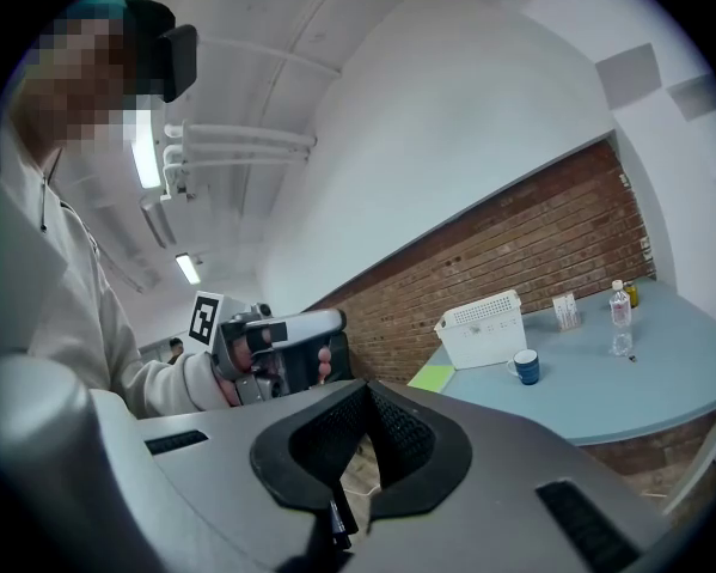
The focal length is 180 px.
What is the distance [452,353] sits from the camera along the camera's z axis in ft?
2.179

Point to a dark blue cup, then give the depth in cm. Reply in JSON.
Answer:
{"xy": [526, 366], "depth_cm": 36.2}

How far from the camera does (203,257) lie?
273.0 centimetres

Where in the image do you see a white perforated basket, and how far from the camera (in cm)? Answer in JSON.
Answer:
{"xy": [484, 327], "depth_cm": 56.0}

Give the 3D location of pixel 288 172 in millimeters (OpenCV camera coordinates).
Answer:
(-848, -1377, 1932)

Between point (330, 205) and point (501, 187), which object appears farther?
point (330, 205)

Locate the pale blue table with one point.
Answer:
(653,391)

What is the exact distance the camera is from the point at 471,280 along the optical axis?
0.972 m

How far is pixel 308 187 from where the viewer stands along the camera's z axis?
169.2cm

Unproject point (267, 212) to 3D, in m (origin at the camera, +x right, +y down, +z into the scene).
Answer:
(-1.412, -1.151, 2.554)

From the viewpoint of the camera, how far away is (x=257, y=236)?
3028 mm

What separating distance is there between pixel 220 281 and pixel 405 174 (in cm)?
437.9

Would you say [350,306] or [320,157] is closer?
[320,157]

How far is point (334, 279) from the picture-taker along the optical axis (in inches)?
70.01

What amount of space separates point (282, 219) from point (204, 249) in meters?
1.622

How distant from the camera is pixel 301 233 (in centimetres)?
202.4

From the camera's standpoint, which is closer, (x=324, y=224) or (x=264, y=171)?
(x=324, y=224)

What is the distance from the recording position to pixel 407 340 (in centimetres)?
146.9

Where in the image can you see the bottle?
(620, 304)

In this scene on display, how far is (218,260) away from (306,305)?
7.400 ft

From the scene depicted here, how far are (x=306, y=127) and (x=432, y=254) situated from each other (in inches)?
69.64
